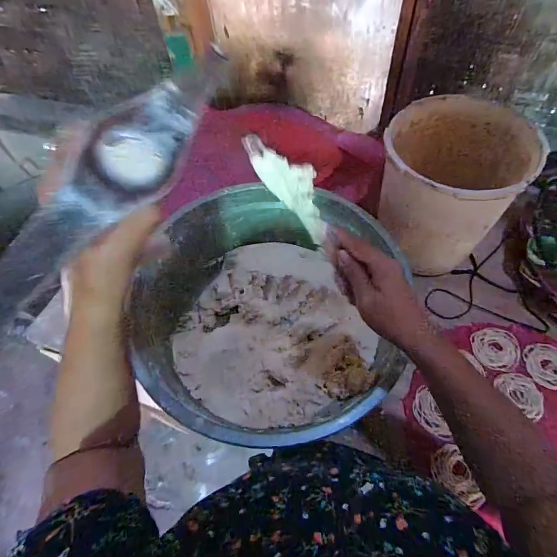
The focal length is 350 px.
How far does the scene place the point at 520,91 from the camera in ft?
2.641

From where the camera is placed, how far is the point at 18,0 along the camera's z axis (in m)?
1.047

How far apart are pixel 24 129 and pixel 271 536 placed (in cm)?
169.9

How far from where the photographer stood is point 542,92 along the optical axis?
0.795 metres

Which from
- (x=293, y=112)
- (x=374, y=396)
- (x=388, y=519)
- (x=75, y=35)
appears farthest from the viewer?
(x=75, y=35)

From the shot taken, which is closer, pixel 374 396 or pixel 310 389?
pixel 374 396

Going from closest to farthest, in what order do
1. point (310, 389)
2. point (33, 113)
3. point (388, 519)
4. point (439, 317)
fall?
1. point (388, 519)
2. point (310, 389)
3. point (439, 317)
4. point (33, 113)

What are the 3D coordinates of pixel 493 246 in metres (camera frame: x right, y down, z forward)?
(0.440, -0.066, 0.712)

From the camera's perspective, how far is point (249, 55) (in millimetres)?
908

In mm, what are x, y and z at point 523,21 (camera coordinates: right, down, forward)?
(495, -521, 701)

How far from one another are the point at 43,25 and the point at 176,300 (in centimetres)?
110.6

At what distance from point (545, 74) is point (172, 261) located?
0.897 metres

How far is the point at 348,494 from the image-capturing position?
0.330 m

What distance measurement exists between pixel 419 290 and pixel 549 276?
22.4 centimetres

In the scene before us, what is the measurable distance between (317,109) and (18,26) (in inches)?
38.99

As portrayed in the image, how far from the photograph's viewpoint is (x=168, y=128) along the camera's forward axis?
0.928 ft

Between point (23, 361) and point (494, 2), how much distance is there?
2146 mm

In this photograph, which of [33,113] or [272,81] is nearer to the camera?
[272,81]

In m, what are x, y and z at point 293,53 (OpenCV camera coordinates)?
(0.038, -0.568, 0.883)

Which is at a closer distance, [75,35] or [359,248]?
[359,248]

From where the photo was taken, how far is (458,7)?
2.324ft

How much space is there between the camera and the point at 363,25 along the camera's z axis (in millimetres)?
773

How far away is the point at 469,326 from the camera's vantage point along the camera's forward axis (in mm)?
637
